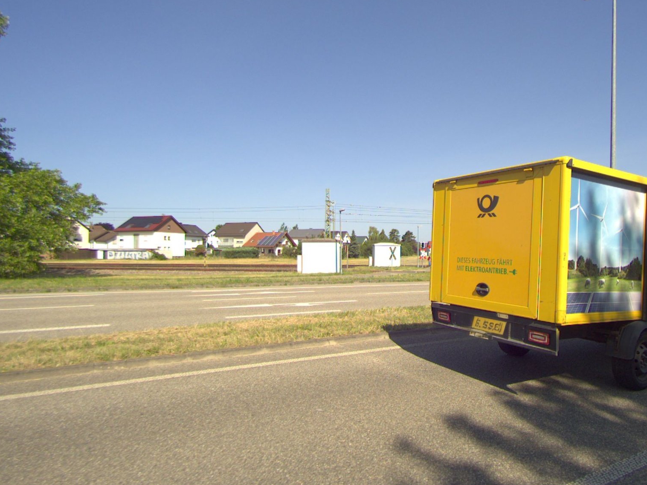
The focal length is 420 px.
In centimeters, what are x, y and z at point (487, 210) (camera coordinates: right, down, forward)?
(131, -25, 327)

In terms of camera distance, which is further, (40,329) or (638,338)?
(40,329)

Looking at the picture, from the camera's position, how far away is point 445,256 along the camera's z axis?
341cm

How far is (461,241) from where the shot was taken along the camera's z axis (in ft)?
10.7

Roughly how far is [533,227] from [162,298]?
1219 centimetres

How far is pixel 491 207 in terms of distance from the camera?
10.8 ft

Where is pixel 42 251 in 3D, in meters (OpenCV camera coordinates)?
(-16.80, 0.51, 26.64)

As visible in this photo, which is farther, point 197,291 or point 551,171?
point 197,291

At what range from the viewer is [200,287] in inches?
704

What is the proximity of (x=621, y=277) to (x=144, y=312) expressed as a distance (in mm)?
10016

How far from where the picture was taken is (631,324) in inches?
192

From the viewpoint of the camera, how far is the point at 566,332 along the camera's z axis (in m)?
3.83

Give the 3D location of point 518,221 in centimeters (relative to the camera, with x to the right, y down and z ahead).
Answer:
(166, -17, 346)

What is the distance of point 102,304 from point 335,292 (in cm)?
735

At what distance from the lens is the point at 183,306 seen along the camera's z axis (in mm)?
11960

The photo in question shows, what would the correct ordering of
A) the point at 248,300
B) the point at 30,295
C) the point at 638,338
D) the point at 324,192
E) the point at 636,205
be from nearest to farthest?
1. the point at 636,205
2. the point at 638,338
3. the point at 248,300
4. the point at 30,295
5. the point at 324,192

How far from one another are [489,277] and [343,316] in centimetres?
604

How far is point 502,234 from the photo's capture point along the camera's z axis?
336 cm

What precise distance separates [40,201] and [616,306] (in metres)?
31.1

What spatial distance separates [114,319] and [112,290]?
25.7 ft

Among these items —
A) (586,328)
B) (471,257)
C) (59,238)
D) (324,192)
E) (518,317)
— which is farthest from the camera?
(324,192)

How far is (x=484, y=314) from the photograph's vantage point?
3248 mm

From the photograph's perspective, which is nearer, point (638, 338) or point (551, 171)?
point (551, 171)
